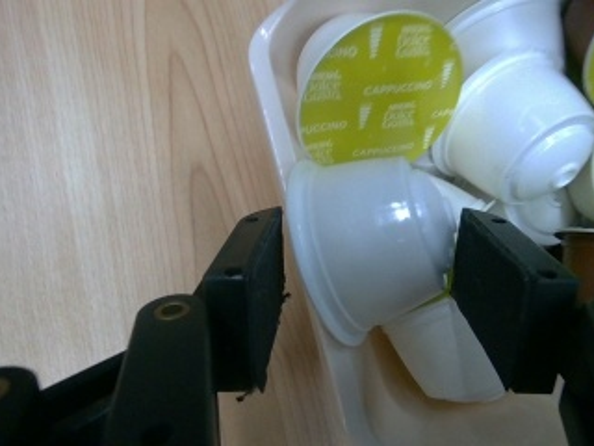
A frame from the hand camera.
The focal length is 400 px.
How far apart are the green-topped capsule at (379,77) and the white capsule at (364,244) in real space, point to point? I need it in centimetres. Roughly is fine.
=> About 5 cm
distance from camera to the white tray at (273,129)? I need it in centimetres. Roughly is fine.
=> About 11 cm
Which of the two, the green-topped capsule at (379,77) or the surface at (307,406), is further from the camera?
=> The surface at (307,406)
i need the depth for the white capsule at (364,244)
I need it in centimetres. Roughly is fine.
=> About 10 cm
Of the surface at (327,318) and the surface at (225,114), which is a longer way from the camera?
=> The surface at (225,114)
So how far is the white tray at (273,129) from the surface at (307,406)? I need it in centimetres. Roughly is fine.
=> About 11 cm
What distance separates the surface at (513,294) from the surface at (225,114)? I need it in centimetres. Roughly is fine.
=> About 13 cm
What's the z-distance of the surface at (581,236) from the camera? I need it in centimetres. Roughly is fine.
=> About 10 cm
